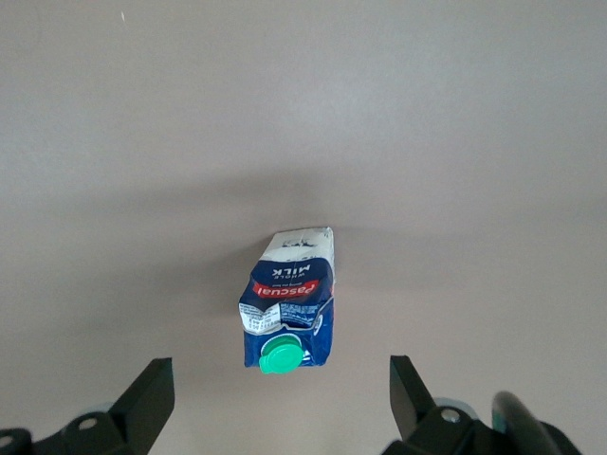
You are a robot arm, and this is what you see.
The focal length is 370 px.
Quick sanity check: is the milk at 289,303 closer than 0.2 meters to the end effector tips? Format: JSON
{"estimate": true}
